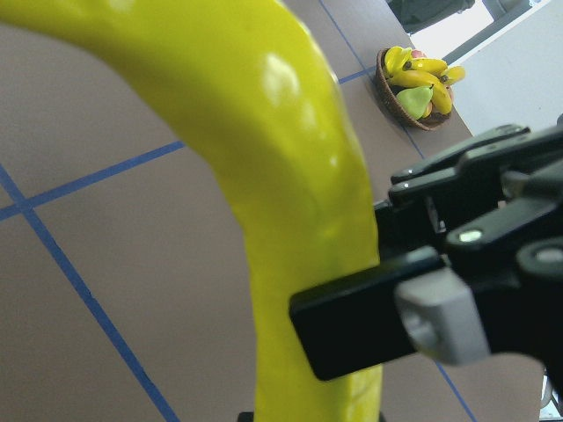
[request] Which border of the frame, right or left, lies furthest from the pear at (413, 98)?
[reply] Left
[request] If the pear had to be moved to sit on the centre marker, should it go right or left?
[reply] Left
